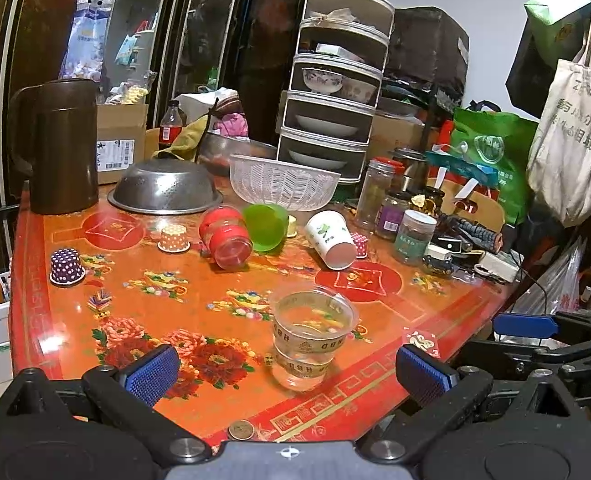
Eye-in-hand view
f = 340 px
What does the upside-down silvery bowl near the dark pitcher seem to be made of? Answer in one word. Metal
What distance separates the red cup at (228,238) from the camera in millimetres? 433
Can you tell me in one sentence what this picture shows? Black robotic grippers with blue pads are in front of a cluttered table with an orange floral surface, holding cups, bowls, jars and other household items.
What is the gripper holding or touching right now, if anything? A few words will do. Nothing, it appears empty
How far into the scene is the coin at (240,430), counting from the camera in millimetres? 228
